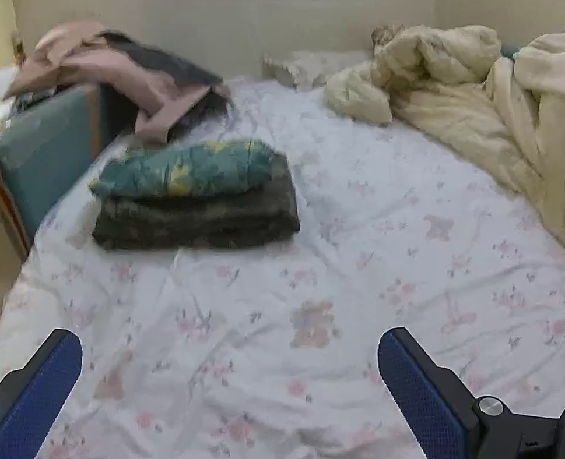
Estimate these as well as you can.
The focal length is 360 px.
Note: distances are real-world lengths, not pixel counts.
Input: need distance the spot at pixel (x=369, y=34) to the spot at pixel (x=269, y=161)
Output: Roughly 131.3 cm.
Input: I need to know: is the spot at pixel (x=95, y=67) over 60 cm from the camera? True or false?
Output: True.
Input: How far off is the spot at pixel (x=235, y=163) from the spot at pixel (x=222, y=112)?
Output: Roughly 67.9 cm.
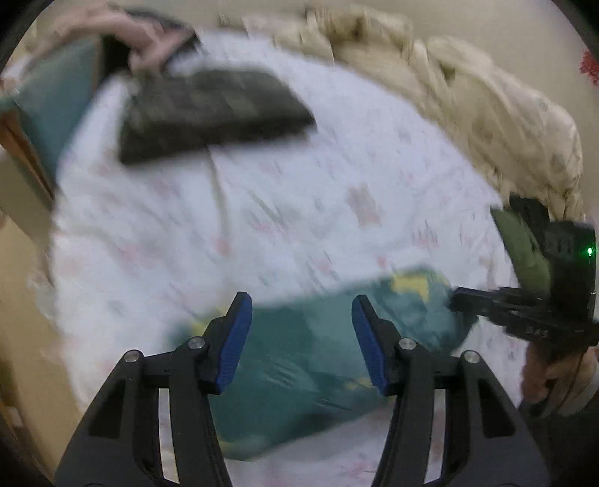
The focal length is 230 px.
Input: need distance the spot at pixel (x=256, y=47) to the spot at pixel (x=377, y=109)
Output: Roughly 59.8 cm.
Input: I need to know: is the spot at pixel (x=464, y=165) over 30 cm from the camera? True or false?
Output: True.
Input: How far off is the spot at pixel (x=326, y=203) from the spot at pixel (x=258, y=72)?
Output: Roughly 35.0 cm.
